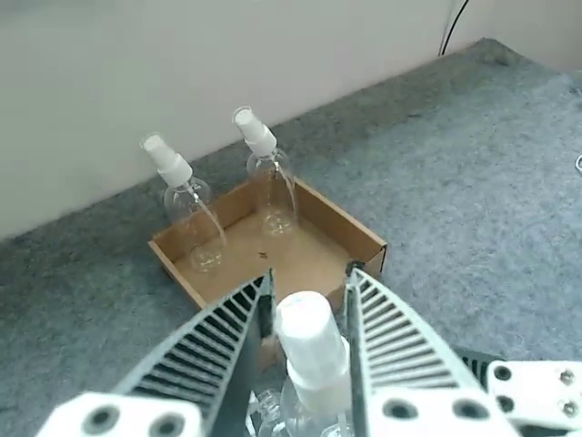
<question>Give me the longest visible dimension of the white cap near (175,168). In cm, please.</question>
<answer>4.3 centimetres</answer>
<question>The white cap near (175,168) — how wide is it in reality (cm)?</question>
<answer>1.8 centimetres</answer>
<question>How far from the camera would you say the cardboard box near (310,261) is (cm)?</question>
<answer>39.7 centimetres</answer>
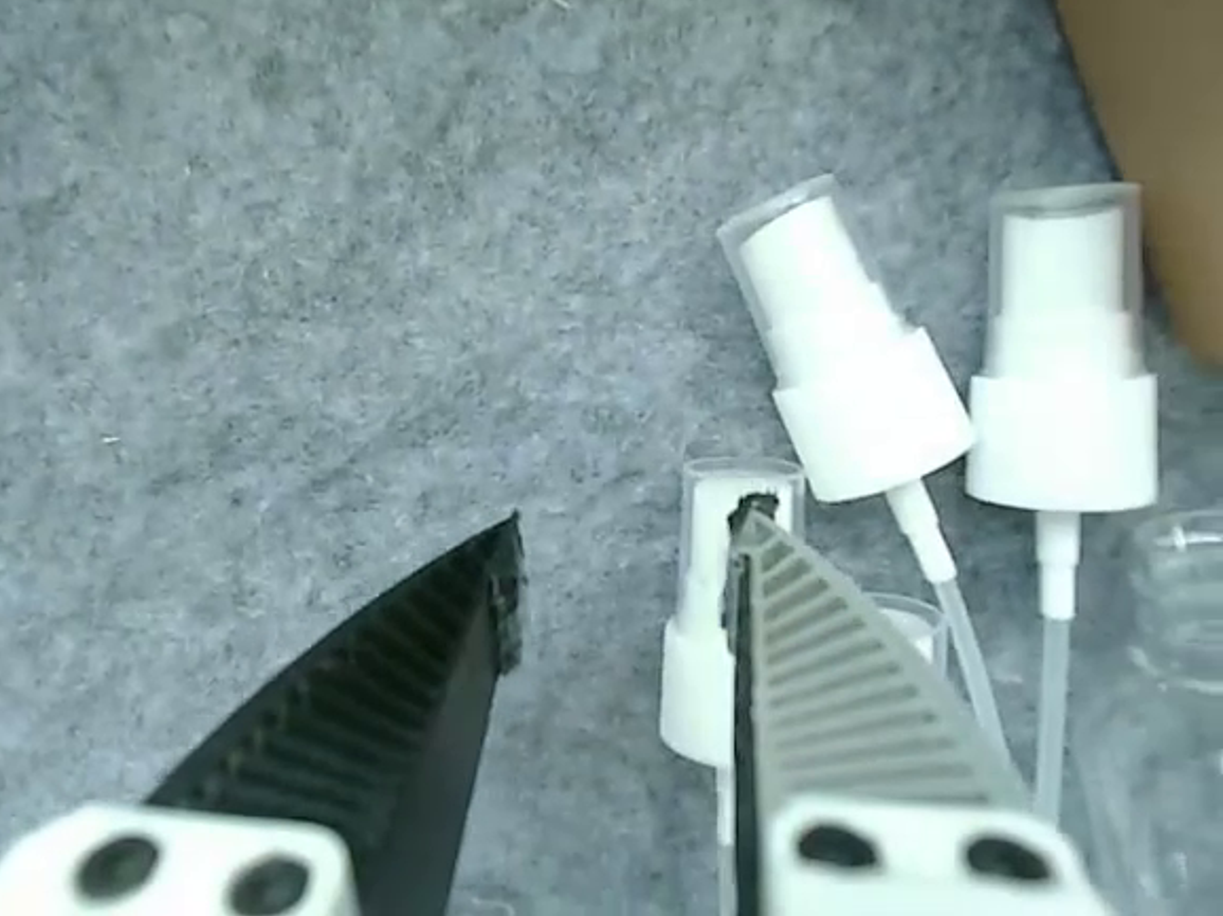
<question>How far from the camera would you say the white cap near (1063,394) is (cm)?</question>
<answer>12.2 centimetres</answer>
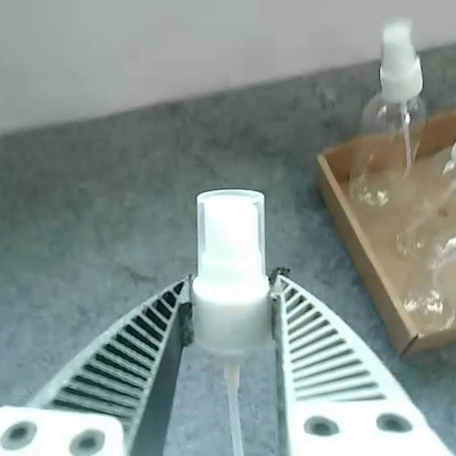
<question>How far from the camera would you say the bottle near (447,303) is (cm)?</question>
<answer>26.7 centimetres</answer>
